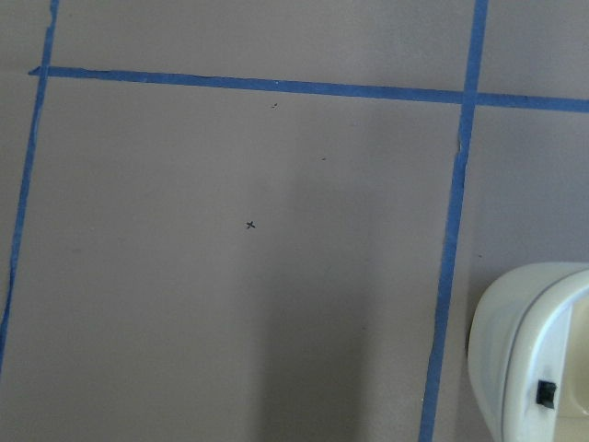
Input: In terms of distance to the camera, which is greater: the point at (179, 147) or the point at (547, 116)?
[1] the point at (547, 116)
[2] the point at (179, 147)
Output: 2
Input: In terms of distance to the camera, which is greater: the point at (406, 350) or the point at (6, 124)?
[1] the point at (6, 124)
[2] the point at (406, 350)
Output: 1
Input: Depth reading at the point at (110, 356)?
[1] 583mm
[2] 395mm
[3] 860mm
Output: 2
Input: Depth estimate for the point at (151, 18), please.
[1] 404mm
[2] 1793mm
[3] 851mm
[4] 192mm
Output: 1
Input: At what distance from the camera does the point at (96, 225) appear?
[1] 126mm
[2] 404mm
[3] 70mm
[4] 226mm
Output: 2
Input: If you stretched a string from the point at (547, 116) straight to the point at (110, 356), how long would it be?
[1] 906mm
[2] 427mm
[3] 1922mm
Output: 2
